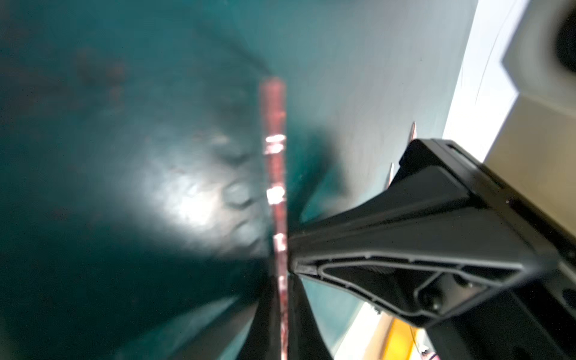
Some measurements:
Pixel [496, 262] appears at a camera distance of 66 mm.
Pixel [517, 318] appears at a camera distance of 76 mm.
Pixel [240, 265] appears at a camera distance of 76 mm.
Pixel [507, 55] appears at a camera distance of 407 mm.
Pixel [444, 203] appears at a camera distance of 82 mm.
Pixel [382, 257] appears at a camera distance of 81 mm.
